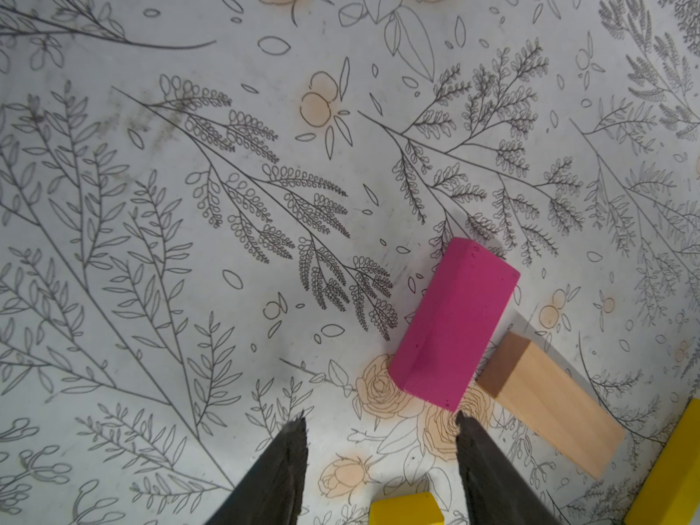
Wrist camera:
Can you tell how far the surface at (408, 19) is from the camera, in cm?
10.6
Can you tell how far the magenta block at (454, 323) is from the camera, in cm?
11.1
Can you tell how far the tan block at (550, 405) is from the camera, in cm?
13.0
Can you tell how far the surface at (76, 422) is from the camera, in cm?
10.0
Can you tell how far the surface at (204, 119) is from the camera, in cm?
9.6
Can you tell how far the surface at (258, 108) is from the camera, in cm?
9.9
